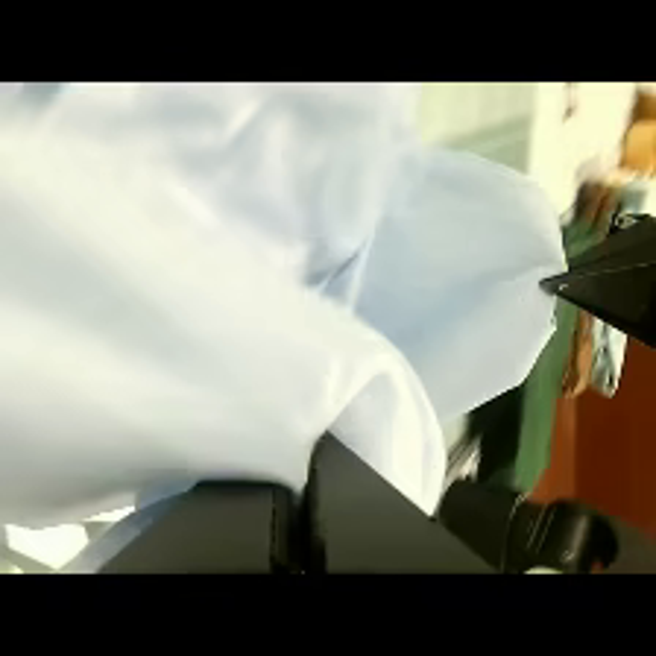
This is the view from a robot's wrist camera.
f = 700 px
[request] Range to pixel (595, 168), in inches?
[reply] about 38.4 in
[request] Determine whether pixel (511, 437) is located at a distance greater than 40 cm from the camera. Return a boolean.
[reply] true
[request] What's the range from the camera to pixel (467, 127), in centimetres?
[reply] about 58.3 cm
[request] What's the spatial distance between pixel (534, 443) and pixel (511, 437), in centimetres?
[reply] about 7.7 cm
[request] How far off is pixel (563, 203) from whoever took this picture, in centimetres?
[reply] about 86.8 cm
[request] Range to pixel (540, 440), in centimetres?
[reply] about 89.8 cm
